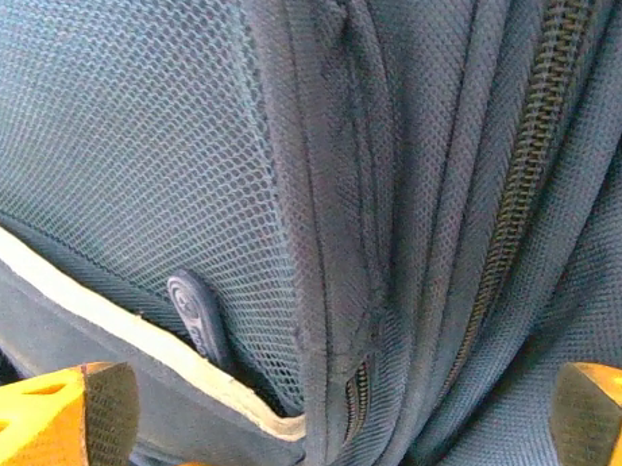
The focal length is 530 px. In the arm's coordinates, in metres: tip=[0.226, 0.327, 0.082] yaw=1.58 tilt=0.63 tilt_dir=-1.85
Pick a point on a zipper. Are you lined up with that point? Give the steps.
Zipper: pixel (525, 165)
Where the gripper would land if lowered straight down: (382, 352)
Offset right in the image ≈ 0.020 m
Offset up in the image ≈ 0.037 m
Image right, in the arm's axes = (cos(yaw), sin(yaw)) = (cos(1.58), sin(1.58)) = (-0.009, 1.000)
Image up, in the arm's axes = (-sin(yaw), cos(yaw)) = (-1.000, -0.009)
Move = offset right · image right + offset up · image up = 0.020 · (-0.009, 1.000) + 0.037 · (-1.000, -0.009) = (-0.037, 0.020) m
New position = tip + move = (0.226, 0.327) + (-0.037, 0.020) = (0.189, 0.347) m
Distance to move = √((-0.037)² + 0.020²) = 0.042 m
Lined up (within 0.02 m)? 0.042 ≥ 0.02, so no
